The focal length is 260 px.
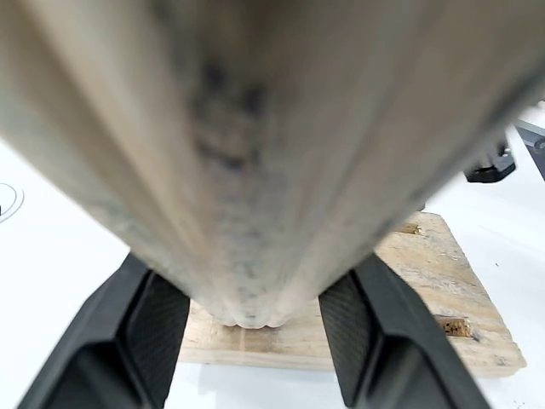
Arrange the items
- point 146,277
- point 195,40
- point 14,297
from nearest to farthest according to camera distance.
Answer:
1. point 195,40
2. point 146,277
3. point 14,297

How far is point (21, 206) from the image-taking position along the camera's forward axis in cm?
19.8

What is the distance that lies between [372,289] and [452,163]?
1.32 inches

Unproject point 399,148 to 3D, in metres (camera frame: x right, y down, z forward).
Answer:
(0.017, -0.009, 0.035)

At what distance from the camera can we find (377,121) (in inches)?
1.26

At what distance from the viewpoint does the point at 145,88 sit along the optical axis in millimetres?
29

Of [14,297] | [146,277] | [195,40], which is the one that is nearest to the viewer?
[195,40]

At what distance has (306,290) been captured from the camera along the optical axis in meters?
0.07

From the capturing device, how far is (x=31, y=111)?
30mm

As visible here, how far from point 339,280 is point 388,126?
0.156 feet

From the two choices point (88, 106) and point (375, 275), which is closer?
point (88, 106)

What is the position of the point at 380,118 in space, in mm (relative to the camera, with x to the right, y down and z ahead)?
(13, -12, 32)

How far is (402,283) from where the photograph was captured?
0.06 metres

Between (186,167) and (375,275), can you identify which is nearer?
(186,167)

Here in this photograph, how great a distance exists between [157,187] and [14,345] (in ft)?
0.57

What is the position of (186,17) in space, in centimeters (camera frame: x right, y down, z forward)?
(-0.9, -2.2, 2.8)

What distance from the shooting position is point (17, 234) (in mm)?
182

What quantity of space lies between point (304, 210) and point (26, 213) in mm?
245

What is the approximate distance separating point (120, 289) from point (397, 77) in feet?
0.22

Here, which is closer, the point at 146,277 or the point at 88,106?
the point at 88,106

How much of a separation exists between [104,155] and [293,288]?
0.05 metres

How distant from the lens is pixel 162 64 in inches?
1.06

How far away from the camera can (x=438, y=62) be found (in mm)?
28
